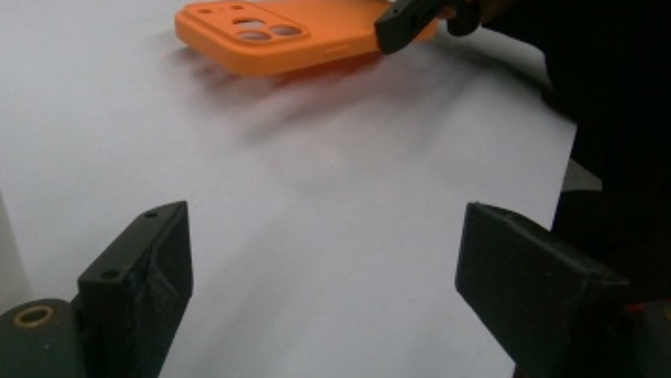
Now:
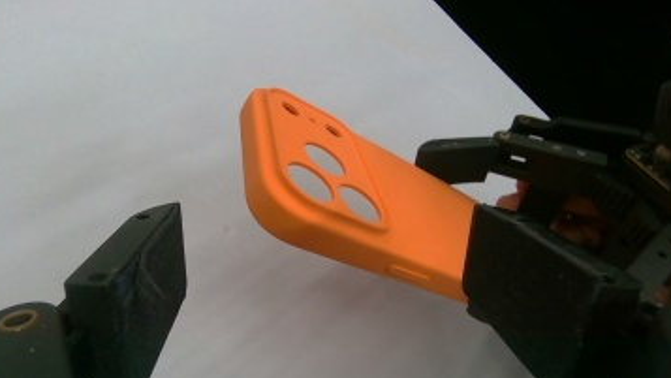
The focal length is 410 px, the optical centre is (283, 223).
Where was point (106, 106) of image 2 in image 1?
out of view
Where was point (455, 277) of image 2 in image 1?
moved
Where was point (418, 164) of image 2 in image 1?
moved
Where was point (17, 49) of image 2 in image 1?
out of view
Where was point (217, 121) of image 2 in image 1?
out of view
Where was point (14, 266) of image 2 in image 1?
out of view
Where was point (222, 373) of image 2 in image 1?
[204, 108]
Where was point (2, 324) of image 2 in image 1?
on the gripper
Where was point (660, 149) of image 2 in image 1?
moved
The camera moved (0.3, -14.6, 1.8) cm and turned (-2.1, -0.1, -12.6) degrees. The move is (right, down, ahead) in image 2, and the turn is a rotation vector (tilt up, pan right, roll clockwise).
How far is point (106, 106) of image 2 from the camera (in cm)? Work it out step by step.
Same point in image 1: out of view, so can't triangulate
Depth by eye ≈ 23.3 cm
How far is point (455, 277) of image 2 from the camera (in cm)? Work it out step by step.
Same point in image 1: it moved, so can't triangulate
Depth by eye ≈ 14.4 cm
